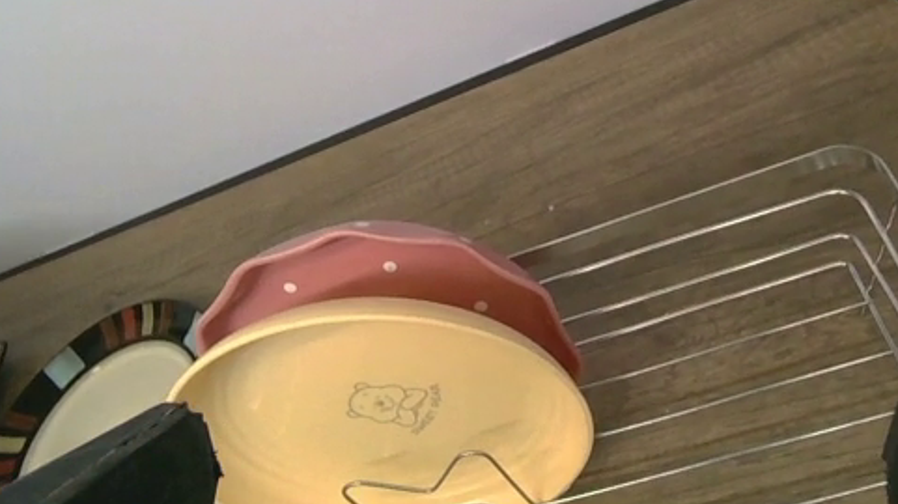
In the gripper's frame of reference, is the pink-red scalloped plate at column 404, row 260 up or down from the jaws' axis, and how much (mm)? 106 millimeters down
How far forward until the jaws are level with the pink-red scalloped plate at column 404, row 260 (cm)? About 22.3 centimeters
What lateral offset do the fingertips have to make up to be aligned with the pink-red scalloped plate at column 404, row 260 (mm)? 66 millimeters left
